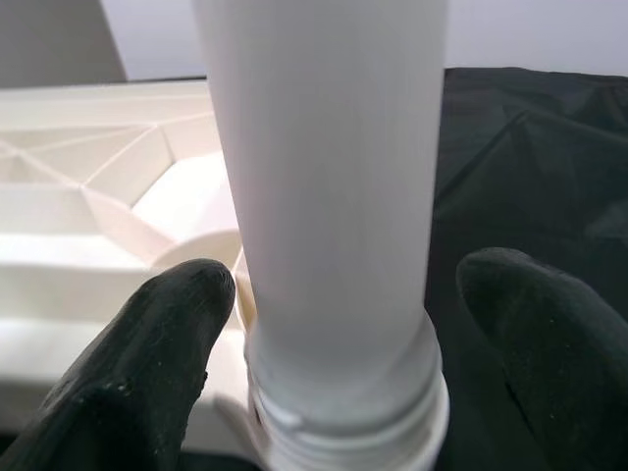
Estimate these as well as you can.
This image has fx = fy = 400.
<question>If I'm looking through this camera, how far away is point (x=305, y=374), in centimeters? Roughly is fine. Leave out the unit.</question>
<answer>8</answer>
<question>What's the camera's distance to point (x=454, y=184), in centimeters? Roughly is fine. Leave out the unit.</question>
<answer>28</answer>
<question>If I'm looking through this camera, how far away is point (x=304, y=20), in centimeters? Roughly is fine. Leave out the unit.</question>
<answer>5</answer>
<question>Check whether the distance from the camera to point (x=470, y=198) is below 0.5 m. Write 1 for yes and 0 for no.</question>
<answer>1</answer>
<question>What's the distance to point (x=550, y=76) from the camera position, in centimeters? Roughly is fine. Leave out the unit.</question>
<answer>44</answer>
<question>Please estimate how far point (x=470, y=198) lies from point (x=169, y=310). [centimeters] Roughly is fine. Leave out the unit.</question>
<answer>24</answer>
